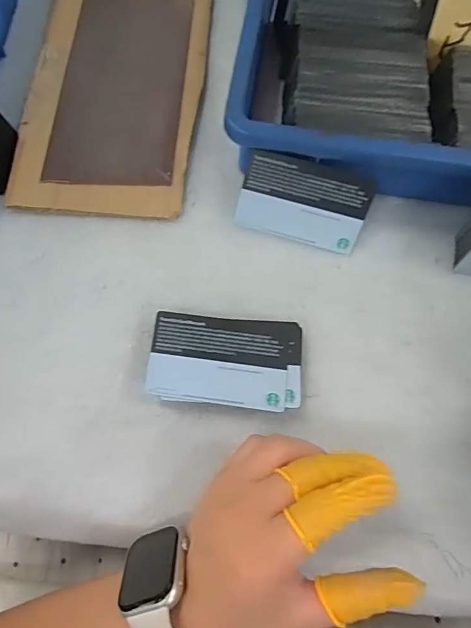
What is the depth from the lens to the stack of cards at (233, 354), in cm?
28.0
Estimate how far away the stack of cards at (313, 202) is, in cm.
29.9
